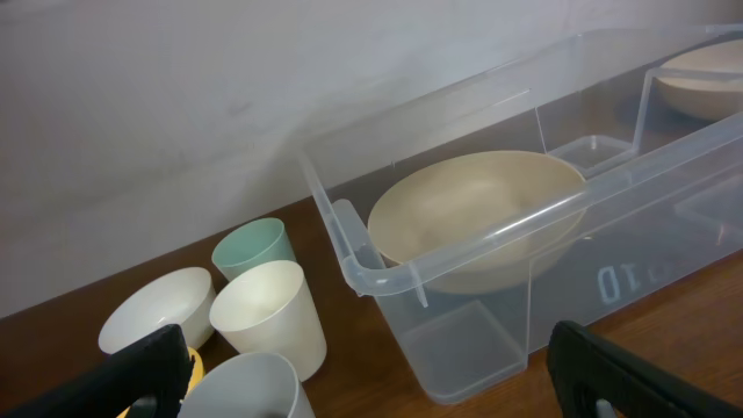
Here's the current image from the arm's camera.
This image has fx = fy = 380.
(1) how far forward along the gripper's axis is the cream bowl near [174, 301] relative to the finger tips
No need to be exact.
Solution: 28 centimeters.
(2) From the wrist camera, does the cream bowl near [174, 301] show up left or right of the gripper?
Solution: The answer is left.
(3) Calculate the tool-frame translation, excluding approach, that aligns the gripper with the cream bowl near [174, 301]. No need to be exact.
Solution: Move 23 centimeters left and 22 centimeters down.
